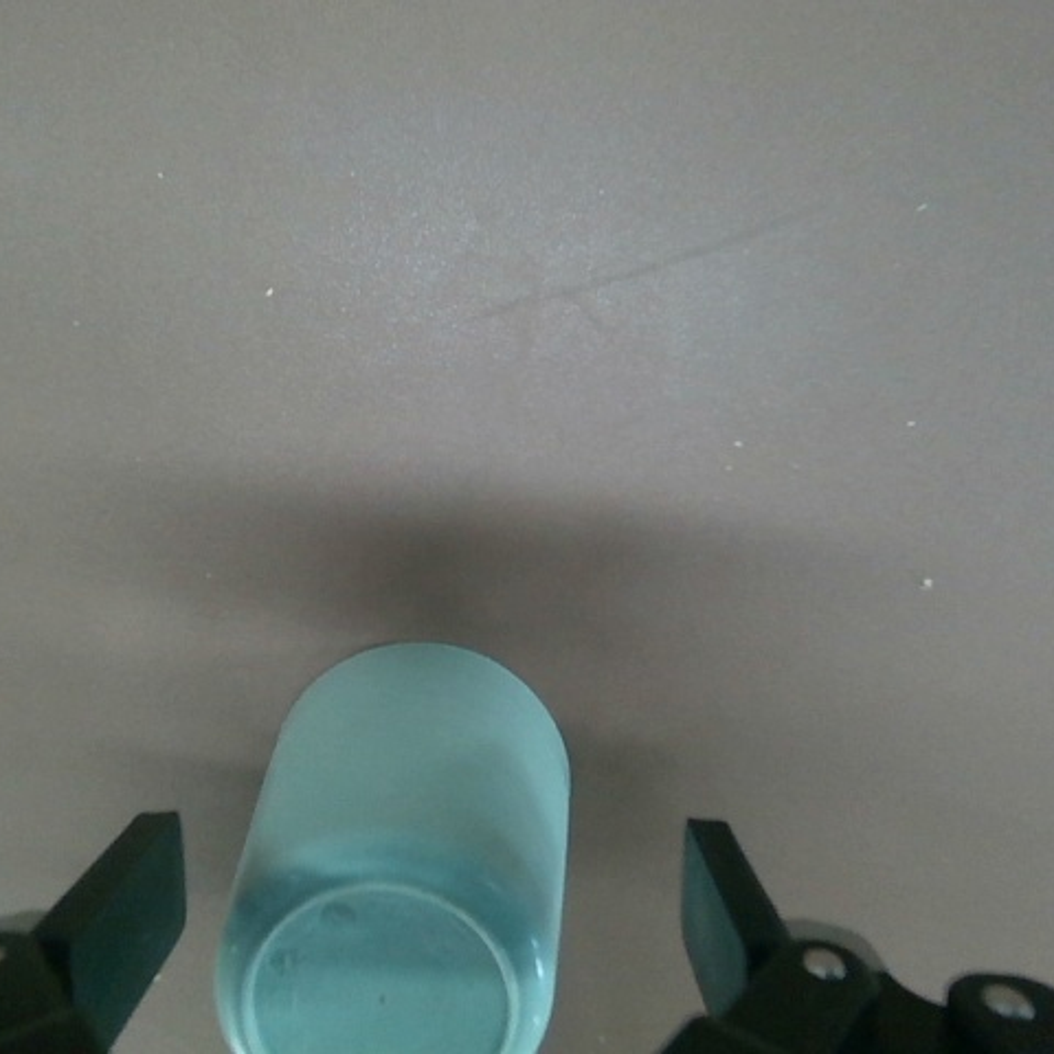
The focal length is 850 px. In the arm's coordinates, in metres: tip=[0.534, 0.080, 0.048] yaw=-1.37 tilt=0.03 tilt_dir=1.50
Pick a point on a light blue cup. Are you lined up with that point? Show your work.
Light blue cup: pixel (391, 927)
Spot straight below the gripper: (441, 839)
Offset right in the image ≈ -0.005 m
Offset up in the image ≈ 0.001 m
Image right, in the arm's axes = (cos(yaw), sin(yaw)) = (cos(-1.37), sin(-1.37)) = (0.199, -0.980)
Image up, in the arm's axes = (-sin(yaw), cos(yaw)) = (0.980, 0.199)
Move = offset right × image right + offset up × image up = -0.005 × (0.199, -0.980) + 0.001 × (0.980, 0.199) = (0.000, 0.005) m
Target = tip + move = (0.534, 0.080) + (0.000, 0.005) = (0.534, 0.085) m
Distance to move = √(0.000² + 0.005²) = 0.005 m
Lined up (within 0.02 m)? 0.005 < 0.02, so yes
